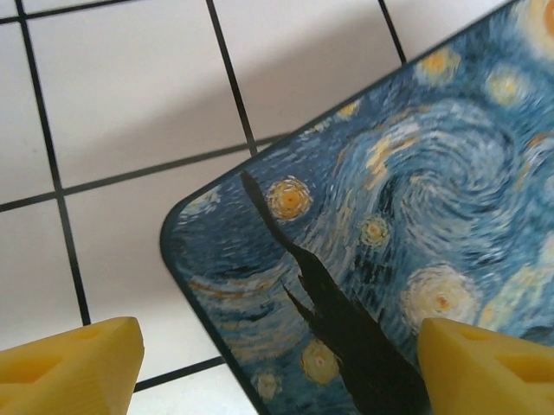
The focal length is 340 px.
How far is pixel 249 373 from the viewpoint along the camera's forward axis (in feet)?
0.54

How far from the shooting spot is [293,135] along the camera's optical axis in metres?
0.18

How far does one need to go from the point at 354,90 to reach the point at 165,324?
0.524ft

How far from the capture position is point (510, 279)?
7.24 inches

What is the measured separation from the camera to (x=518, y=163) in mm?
194

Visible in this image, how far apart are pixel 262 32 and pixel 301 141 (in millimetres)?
69

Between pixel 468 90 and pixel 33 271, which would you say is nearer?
pixel 33 271

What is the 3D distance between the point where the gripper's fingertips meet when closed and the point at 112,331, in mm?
43

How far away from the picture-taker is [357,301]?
0.571 feet

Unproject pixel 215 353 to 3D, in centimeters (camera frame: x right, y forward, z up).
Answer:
(-2.9, 16.5, -6.9)

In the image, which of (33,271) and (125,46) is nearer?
(33,271)

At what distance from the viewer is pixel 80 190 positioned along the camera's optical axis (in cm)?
17.1

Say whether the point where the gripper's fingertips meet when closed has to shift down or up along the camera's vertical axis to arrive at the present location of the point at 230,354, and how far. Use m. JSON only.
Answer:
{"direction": "down", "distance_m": 0.036}

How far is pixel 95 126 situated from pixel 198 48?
0.07 metres

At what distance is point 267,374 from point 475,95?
193 mm

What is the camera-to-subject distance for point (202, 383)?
162mm

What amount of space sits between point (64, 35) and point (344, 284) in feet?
0.65

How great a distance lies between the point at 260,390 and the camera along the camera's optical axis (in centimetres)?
16.3

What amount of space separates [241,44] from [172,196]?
0.308 feet

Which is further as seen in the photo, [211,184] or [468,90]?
[468,90]

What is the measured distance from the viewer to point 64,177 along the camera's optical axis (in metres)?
0.17

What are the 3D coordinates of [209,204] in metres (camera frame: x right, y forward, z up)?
(-0.033, 0.174, 0.003)

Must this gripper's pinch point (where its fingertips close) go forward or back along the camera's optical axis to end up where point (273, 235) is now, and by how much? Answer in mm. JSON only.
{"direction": "forward", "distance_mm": 81}

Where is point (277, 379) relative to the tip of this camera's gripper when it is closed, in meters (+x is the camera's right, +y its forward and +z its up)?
(0.000, 0.071, -0.048)

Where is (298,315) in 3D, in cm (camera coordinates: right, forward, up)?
(1.1, 17.0, -5.3)
